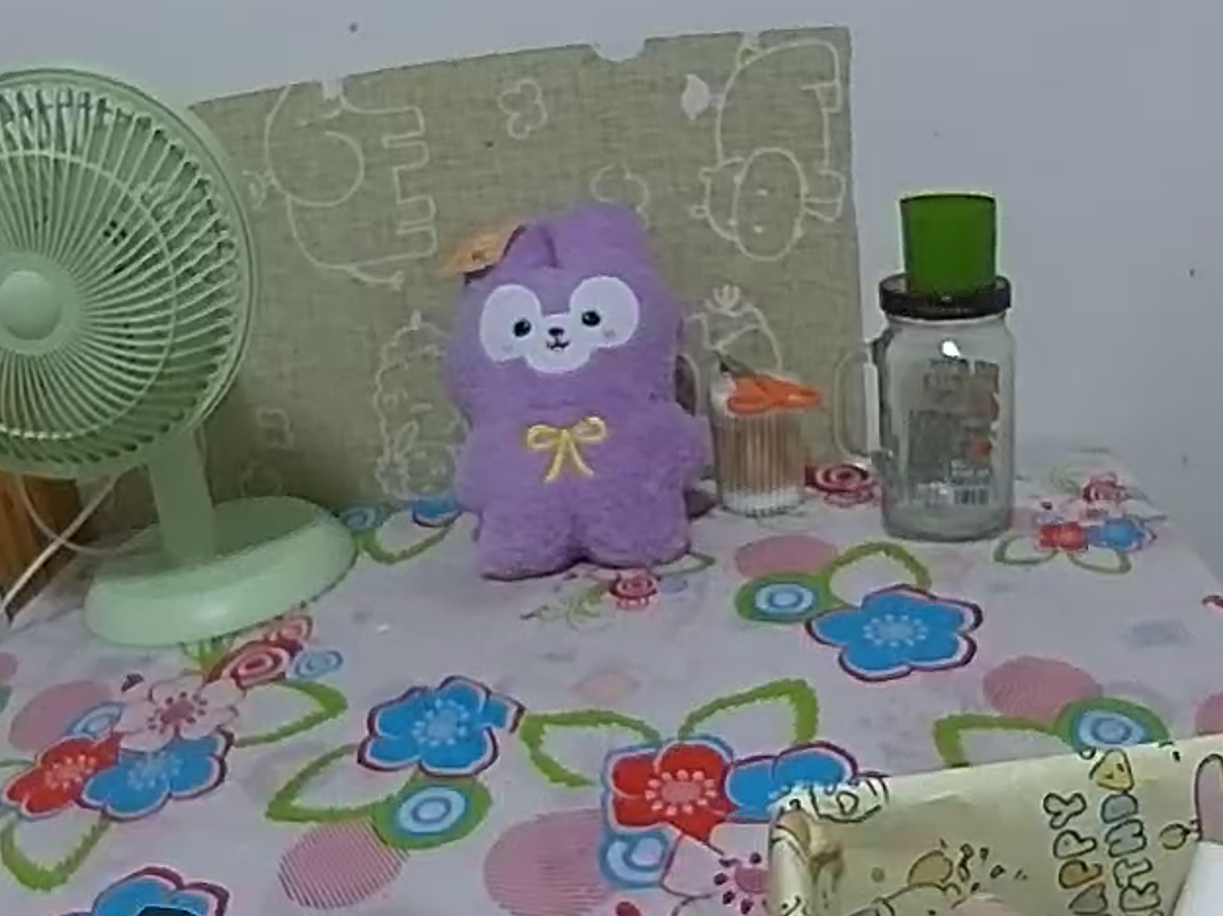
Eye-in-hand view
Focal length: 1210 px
<question>Is the horizontal gap from the green desk fan to the right edge bigger than half the image width?
Options: no | yes</question>
<answer>yes</answer>
<question>Suppose a robot must pull the green desk fan, not push it, so it lines up with the image centre. Which side of the green desk fan should the gripper hold, right or left?
Options: right | left</question>
<answer>right</answer>
<question>Which is safer from a crop that removes the top part of the photo, the green desk fan or the purple plush toy?
Options: the green desk fan | the purple plush toy</question>
<answer>the purple plush toy</answer>
<question>If a horizontal line sweeps up the photo from its bottom edge, which would it touch first, the purple plush toy or the green desk fan?
Options: the green desk fan | the purple plush toy</question>
<answer>the purple plush toy</answer>
